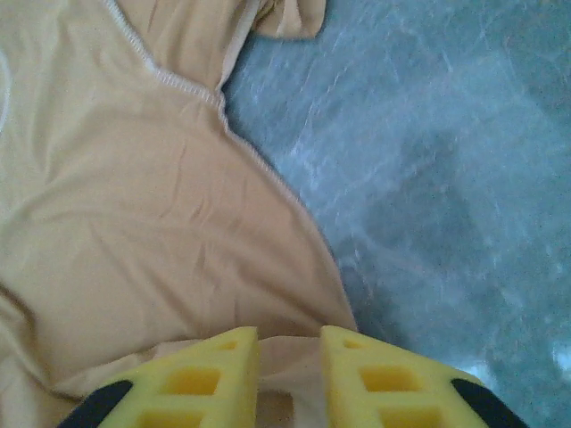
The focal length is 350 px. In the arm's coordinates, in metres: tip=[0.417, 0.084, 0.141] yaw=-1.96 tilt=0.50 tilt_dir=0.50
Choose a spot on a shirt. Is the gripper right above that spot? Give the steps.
Shirt: at (135, 205)
Spot straight below the gripper: (371, 244)
Gap right in the picture ≈ -0.176 m
Gap up in the picture ≈ 0.014 m
Picture right, in the arm's axes = (cos(yaw), sin(yaw)) = (cos(-1.96), sin(-1.96)) = (-0.379, -0.925)
Picture up, in the arm's axes = (-sin(yaw), cos(yaw)) = (0.925, -0.379)
Move = gap right × picture right + gap up × picture up = -0.176 × (-0.379, -0.925) + 0.014 × (0.925, -0.379) = (0.080, 0.157) m
Goal = tip + move = (0.417, 0.084) + (0.080, 0.157) = (0.497, 0.241) m
Length of the move = √(0.080² + 0.157²) = 0.176 m
Lined up (within 0.02 m)? 0.176 ≥ 0.02, so no
